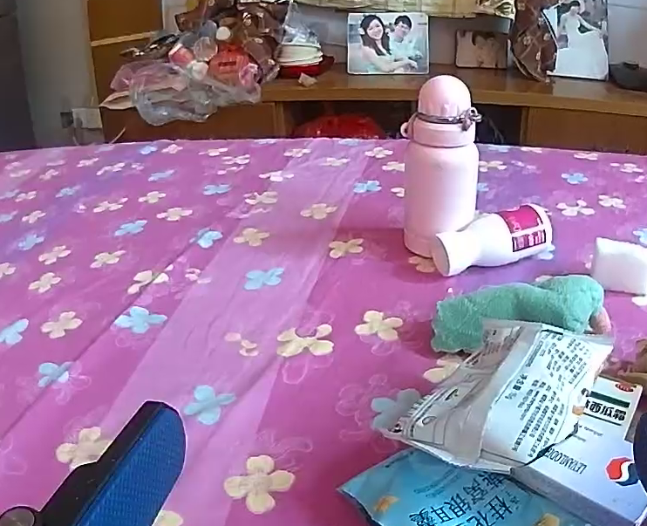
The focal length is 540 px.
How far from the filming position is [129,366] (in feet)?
1.303

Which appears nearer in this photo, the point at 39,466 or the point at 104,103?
the point at 39,466

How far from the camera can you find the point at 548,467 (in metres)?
0.229

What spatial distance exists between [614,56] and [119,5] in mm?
1791

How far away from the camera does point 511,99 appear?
4.603 ft

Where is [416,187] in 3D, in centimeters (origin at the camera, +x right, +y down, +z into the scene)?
(8.4, -6.9, 48.5)

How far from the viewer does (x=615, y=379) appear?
30.0 cm

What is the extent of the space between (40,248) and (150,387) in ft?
1.086

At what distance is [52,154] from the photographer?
3.145 ft

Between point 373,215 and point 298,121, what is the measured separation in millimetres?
1050

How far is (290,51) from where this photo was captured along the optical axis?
155.1 cm

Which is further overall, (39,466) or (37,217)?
(37,217)

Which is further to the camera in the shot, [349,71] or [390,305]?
[349,71]

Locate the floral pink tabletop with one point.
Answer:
(86, 253)

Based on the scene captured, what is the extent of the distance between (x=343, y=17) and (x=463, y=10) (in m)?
0.381

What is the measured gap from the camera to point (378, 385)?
1.190 feet

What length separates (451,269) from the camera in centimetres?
46.3

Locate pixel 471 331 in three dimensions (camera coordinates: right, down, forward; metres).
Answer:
(0.104, 0.049, 0.371)
